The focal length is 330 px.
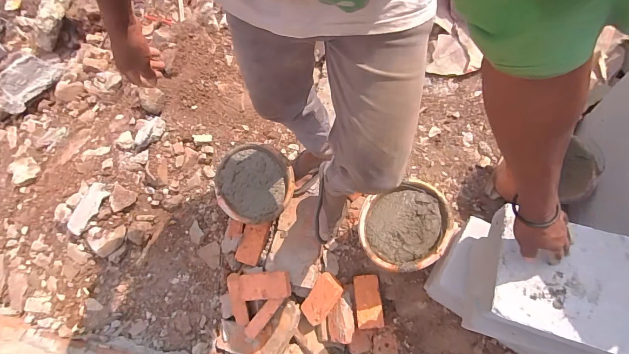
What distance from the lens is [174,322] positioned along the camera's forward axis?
106.5 cm

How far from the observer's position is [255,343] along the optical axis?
1.06m

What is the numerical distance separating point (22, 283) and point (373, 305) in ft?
3.57

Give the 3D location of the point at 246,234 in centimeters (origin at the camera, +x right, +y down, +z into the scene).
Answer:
(-22.5, 18.9, 109.2)

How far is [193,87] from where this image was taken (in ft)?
3.74

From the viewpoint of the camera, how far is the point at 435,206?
924 mm

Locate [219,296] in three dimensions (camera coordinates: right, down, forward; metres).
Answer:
(-0.317, 0.398, 1.113)

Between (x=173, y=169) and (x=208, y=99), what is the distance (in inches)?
10.80

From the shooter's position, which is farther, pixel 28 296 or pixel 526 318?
pixel 28 296

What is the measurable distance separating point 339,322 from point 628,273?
0.70 m

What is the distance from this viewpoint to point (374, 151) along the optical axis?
50.6 cm

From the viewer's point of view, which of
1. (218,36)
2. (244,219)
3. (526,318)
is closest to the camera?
(526,318)

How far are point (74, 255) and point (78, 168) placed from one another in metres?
0.27

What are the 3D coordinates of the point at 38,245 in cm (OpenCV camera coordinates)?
(-86.9, 21.3, 102.7)

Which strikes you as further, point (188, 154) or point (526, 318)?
point (188, 154)

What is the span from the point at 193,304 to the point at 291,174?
0.55 metres

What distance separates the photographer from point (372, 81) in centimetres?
48.5

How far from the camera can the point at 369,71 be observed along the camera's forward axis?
0.48 m

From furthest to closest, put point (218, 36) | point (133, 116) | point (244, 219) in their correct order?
point (218, 36), point (133, 116), point (244, 219)

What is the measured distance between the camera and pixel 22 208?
3.420 feet

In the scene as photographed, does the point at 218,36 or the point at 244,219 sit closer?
the point at 244,219

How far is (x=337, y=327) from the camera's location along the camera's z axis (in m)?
1.03

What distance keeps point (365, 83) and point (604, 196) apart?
746 millimetres
